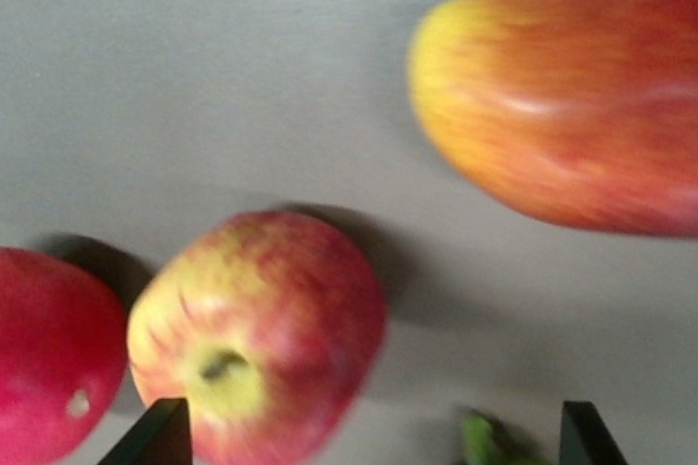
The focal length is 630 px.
Where's the plain pink-red round fruit seen at (x=2, y=360) relative to the claw, left or right?
Answer:
left
How far from the camera would you say the plain pink-red round fruit seen at (x=2, y=360) is, in centimeters? Leave out the unit.
Answer:
18.7
Up or down, and how much, to bring the fingers in line with the plain pink-red round fruit seen at (x=2, y=360) in the wrist camera picture, in centimeters? Leave out the unit. Use signs: + is down.
Answer:
-1.1
